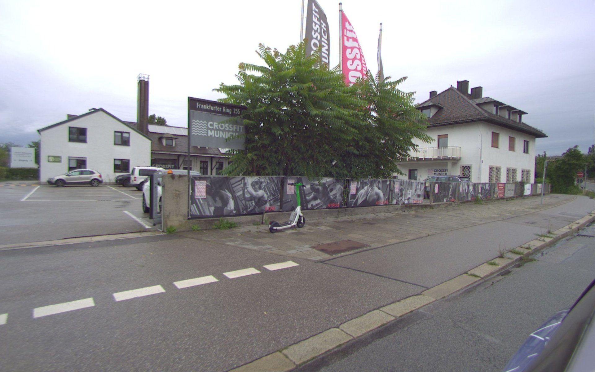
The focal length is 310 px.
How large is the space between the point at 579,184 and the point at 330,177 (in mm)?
55099

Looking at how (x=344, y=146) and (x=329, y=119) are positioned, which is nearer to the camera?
(x=329, y=119)

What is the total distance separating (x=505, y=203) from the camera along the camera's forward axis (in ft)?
58.8

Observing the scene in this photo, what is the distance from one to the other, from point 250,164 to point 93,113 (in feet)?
96.5

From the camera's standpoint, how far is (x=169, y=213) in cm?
678

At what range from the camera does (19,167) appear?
4871cm

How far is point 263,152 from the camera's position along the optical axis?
27.1ft

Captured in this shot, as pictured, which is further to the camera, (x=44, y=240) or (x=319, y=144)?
(x=319, y=144)

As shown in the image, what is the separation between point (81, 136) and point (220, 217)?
97.3ft

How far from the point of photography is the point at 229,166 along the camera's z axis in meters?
8.45

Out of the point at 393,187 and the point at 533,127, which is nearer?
the point at 393,187

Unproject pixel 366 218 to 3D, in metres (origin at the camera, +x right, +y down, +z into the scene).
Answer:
(2.36, 1.12, 10.00)

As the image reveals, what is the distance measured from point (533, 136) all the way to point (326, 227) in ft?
121

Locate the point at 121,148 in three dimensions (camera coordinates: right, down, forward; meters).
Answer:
(-17.82, -3.40, 31.78)

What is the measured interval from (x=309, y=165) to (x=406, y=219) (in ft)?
12.3

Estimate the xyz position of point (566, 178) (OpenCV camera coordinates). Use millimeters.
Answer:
(42184, -669, 47638)

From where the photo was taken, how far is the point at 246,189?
26.2 feet

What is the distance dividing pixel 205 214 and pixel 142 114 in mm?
41187

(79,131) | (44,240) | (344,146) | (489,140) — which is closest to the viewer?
(44,240)

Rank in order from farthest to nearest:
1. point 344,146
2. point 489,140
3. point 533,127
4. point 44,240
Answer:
point 533,127 → point 489,140 → point 344,146 → point 44,240

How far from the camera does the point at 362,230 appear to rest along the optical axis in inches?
310

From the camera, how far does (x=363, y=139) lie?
10.0 meters

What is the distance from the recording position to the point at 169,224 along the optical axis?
22.2 feet
